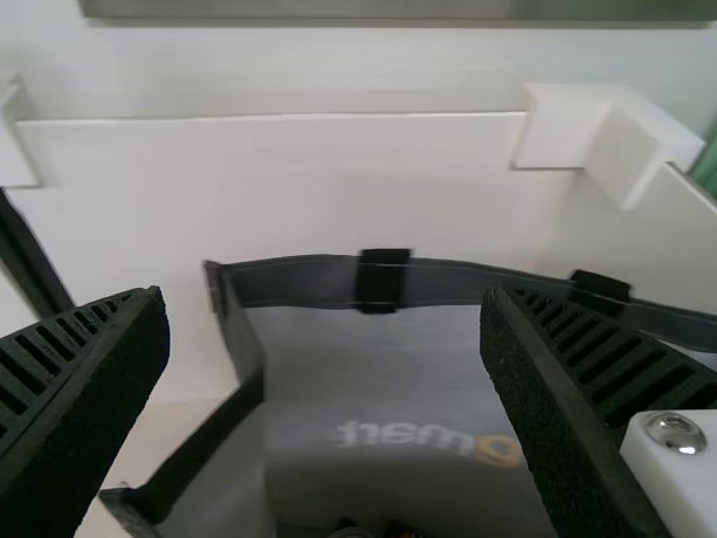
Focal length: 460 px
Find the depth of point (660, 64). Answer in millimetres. Roughly 508 mm from the viewpoint.
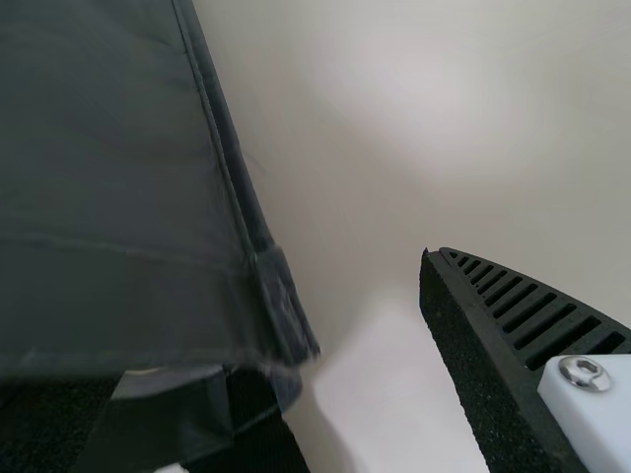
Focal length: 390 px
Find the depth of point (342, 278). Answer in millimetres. Roughly 171 mm from the viewpoint.
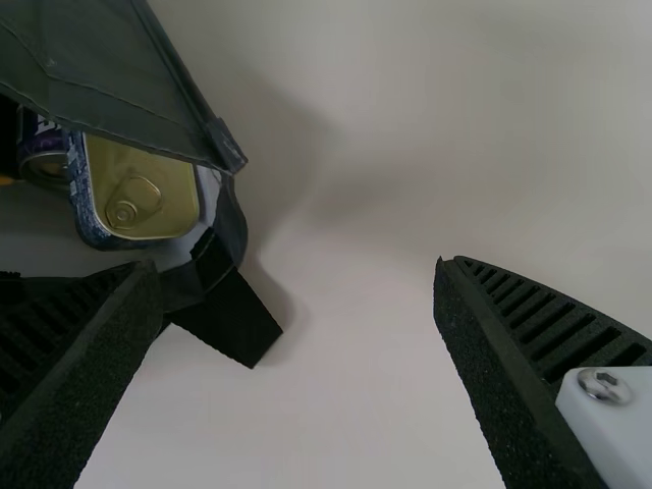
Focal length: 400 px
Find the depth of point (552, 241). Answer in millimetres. Roughly 201 mm from the viewpoint.
